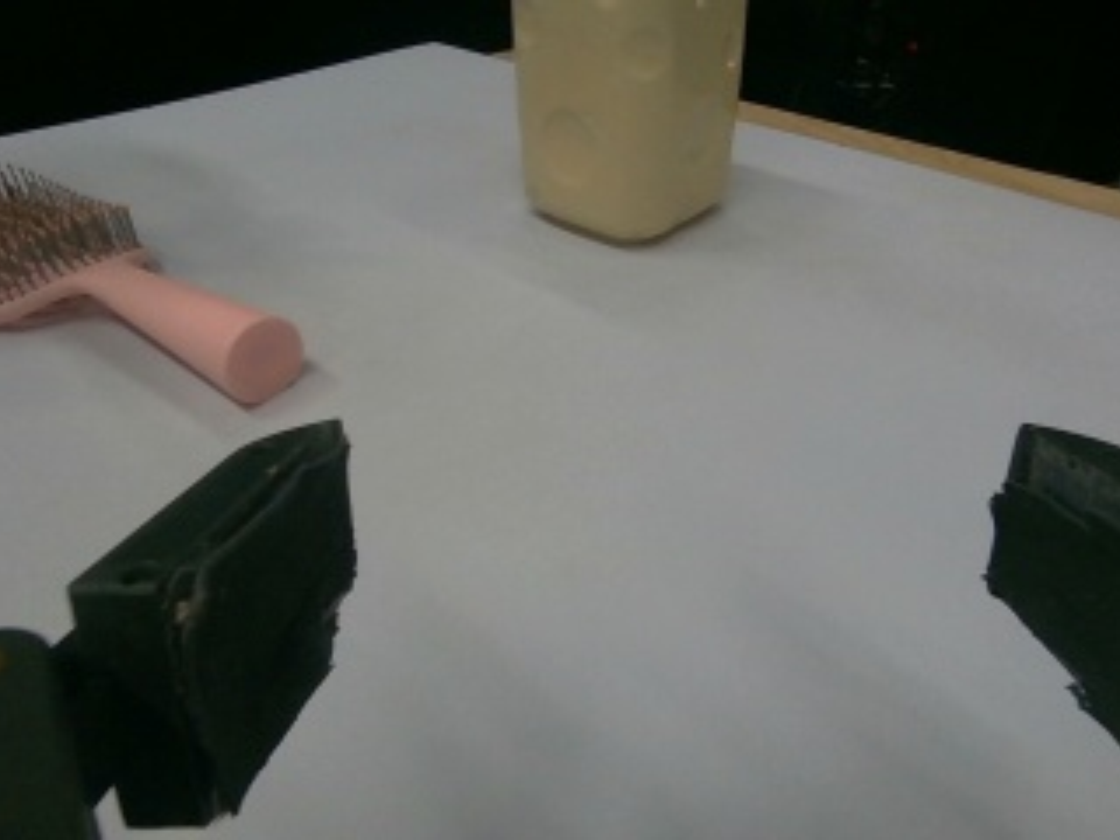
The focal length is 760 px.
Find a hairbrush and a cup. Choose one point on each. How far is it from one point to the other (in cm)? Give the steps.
Hairbrush: pixel (78, 288), depth ~ 28.6 cm
Cup: pixel (635, 117), depth ~ 30.5 cm
Offset in the image plane ~ 22.3 cm
Depth offset = 30.5 - 28.6 = 1.9 cm
Straight-line distance = sqrt(offset in the image plane**2 + depth offset**2) = sqrt(22.3**2 + 1.9**2) = 22.4 cm
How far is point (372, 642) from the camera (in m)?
0.184
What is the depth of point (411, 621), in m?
0.189
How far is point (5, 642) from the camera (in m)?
0.063
